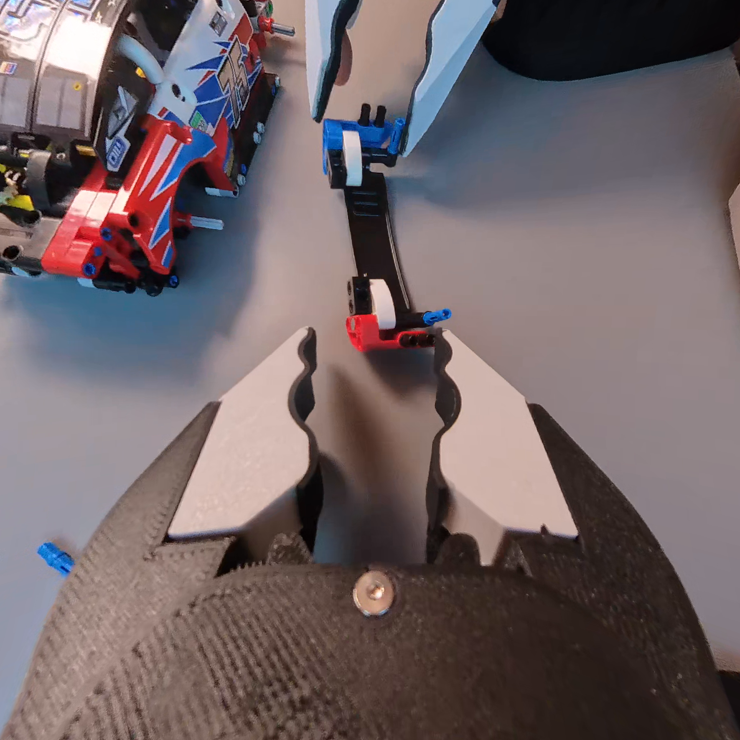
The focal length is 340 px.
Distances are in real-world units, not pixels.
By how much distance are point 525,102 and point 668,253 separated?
0.420ft

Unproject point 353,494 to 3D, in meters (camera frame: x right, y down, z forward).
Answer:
(-0.007, 0.054, 0.147)

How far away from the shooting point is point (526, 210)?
18.6 centimetres

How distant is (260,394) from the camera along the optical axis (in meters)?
0.10

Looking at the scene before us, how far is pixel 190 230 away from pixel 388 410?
0.15m

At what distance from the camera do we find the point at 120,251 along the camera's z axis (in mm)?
143

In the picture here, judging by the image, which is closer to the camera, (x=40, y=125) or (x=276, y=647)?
(x=276, y=647)

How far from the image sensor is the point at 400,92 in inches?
8.40

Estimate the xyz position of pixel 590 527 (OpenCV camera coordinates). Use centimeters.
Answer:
(4.1, 2.9, 6.3)

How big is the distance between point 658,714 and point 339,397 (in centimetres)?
13.2

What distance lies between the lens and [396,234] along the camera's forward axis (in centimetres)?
18.4

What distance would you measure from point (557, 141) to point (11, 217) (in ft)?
0.90

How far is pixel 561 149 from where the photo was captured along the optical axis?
0.648ft

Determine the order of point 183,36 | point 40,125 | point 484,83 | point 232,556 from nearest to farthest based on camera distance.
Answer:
point 232,556 < point 40,125 < point 183,36 < point 484,83

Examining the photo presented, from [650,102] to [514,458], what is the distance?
0.27 m

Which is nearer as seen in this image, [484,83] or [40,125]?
[40,125]

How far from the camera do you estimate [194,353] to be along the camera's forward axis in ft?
0.55

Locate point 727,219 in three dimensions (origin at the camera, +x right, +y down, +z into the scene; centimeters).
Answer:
(19.9, -8.4, 18.1)

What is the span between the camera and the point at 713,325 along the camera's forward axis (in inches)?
6.44

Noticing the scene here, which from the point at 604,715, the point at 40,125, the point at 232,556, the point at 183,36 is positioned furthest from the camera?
the point at 183,36

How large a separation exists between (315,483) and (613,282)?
18.3 centimetres

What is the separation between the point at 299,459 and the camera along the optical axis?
0.252 feet
